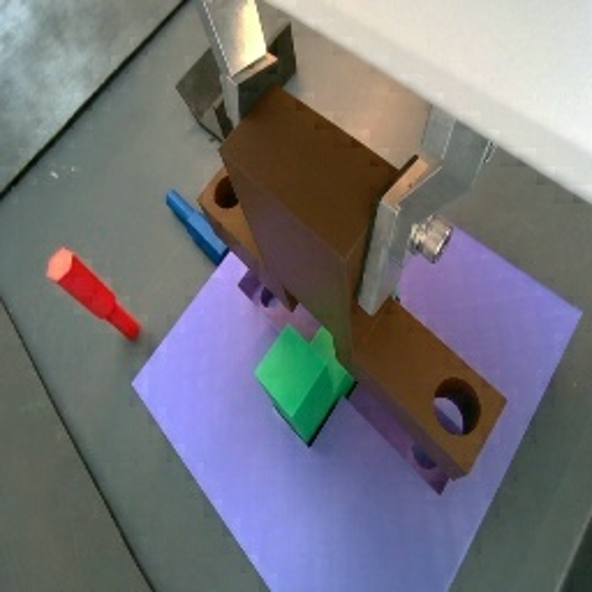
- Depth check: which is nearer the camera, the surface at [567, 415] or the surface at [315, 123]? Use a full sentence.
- In the comparison between the surface at [567, 415] and the surface at [315, 123], the closer to the camera is the surface at [315, 123].
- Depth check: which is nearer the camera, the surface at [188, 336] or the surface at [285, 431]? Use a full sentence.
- In the comparison between the surface at [188, 336] and the surface at [285, 431], the closer to the camera is the surface at [285, 431].
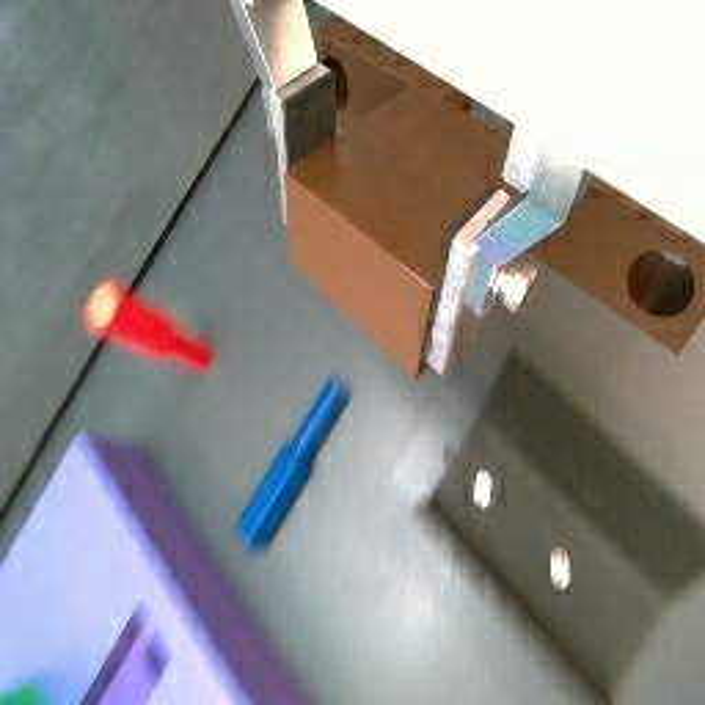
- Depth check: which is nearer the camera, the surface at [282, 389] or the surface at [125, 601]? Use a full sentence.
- In the comparison between the surface at [282, 389] and the surface at [125, 601], the closer to the camera is the surface at [125, 601].
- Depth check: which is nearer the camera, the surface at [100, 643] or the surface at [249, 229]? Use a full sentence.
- In the comparison between the surface at [100, 643] and the surface at [249, 229], the closer to the camera is the surface at [100, 643].
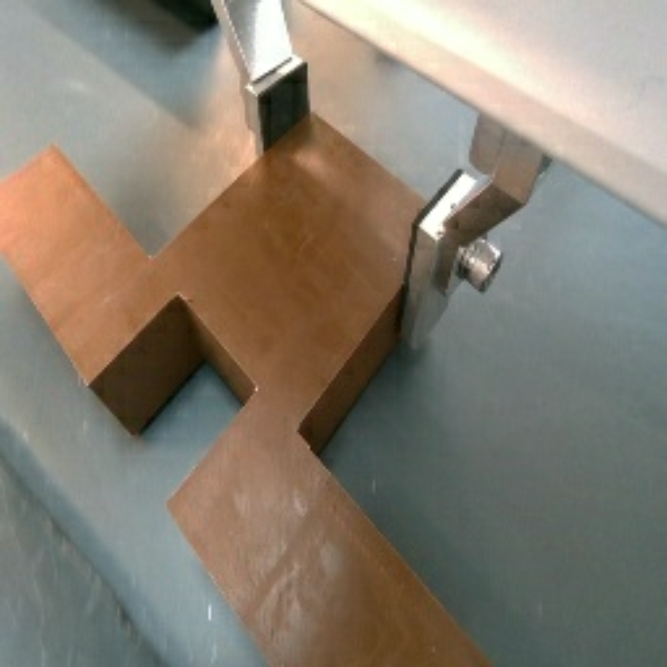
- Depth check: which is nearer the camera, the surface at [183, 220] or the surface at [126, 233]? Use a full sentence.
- In the comparison between the surface at [183, 220] and the surface at [126, 233], the closer to the camera is the surface at [126, 233].
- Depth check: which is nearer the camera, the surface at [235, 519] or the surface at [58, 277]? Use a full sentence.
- In the comparison between the surface at [235, 519] and the surface at [58, 277], the closer to the camera is the surface at [235, 519].
